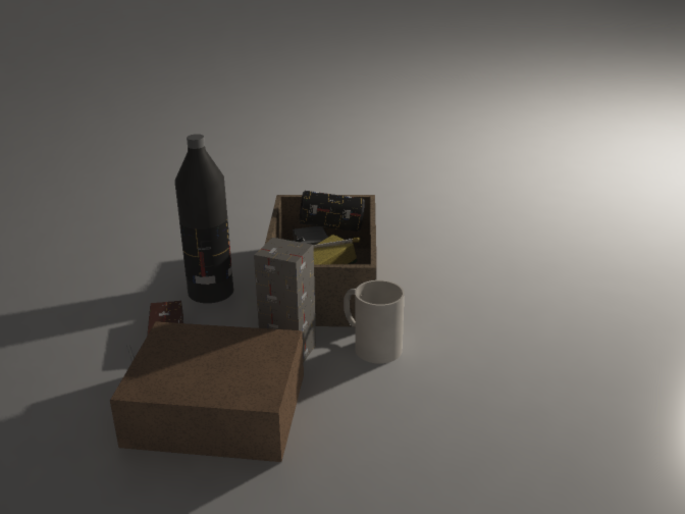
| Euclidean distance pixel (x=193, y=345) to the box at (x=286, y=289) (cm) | 17 |
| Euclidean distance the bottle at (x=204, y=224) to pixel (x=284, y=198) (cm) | 25 |
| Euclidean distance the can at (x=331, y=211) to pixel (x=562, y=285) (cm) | 46 |
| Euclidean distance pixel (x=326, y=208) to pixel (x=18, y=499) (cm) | 75 |
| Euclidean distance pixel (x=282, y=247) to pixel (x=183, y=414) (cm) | 31 |
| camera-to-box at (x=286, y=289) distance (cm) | 121 |
